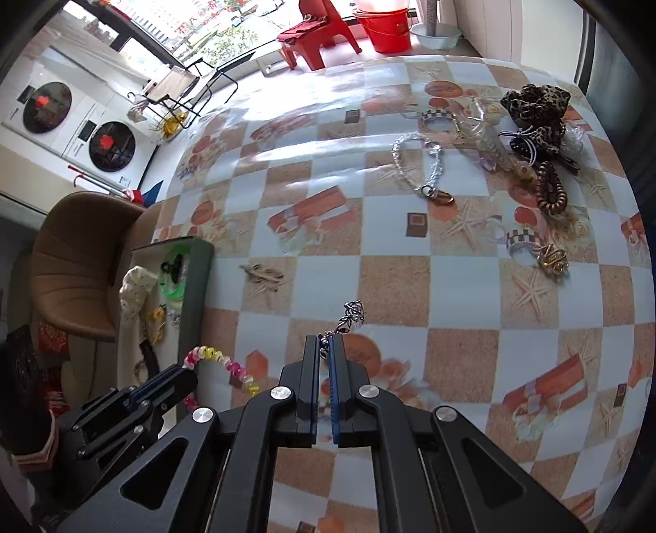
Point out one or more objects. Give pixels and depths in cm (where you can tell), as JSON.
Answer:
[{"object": "brown chair", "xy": [74, 262]}, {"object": "leopard scrunchie", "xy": [533, 106]}, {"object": "clear bead bracelet", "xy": [417, 164]}, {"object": "small silver chain ornament", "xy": [351, 315]}, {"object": "brown spiral tie", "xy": [551, 188]}, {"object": "tray", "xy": [197, 282], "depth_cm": 29.0}]

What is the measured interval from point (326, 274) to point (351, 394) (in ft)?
0.556

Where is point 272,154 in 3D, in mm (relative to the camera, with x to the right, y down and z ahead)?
(-69, -175, 316)

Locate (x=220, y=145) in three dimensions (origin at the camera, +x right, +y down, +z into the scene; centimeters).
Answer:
(-17.7, -23.7, 37.3)

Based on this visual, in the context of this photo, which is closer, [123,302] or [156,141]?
[123,302]

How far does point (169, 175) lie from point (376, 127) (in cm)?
186.2

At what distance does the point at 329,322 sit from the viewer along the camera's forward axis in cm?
23.2

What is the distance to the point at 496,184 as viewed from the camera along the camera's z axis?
7.69 inches

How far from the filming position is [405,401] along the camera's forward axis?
0.618ft

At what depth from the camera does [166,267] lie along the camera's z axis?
321mm

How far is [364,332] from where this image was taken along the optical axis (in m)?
0.217

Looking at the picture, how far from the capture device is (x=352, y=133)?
0.273 m

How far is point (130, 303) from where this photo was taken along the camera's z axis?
308 millimetres

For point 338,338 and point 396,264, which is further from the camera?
point 396,264

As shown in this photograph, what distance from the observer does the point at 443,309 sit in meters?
0.195

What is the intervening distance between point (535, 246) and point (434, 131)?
0.168 m

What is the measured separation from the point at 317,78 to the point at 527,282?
412mm
